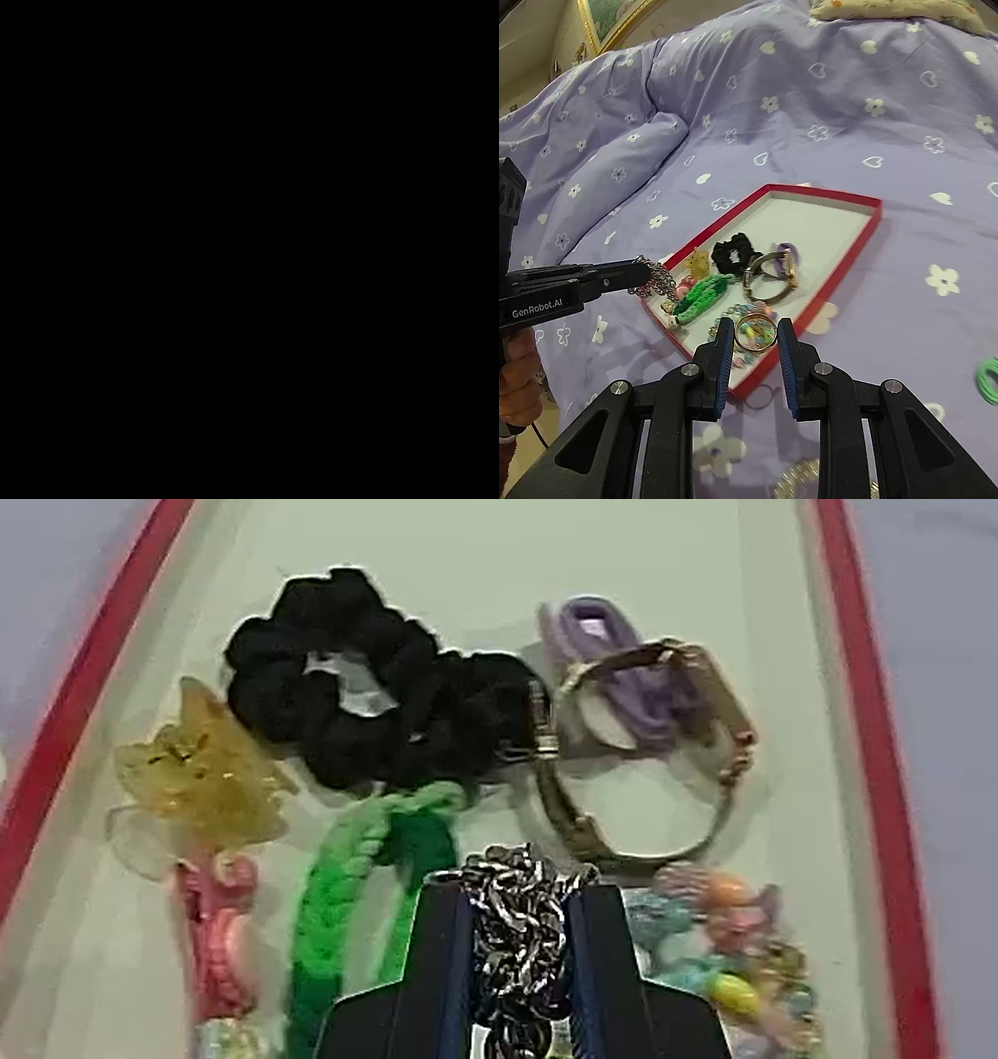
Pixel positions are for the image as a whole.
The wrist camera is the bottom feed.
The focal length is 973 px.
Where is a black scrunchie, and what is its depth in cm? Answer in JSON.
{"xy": [369, 701], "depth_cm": 26.3}
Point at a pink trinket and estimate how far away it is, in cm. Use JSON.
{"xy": [218, 940], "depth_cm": 19.6}
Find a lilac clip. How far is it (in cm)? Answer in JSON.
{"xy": [597, 645], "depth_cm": 27.7}
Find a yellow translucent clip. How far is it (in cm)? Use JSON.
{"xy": [199, 789], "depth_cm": 21.7}
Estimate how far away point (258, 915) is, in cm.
21.6
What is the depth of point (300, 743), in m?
0.244
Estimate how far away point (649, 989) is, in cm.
9.8
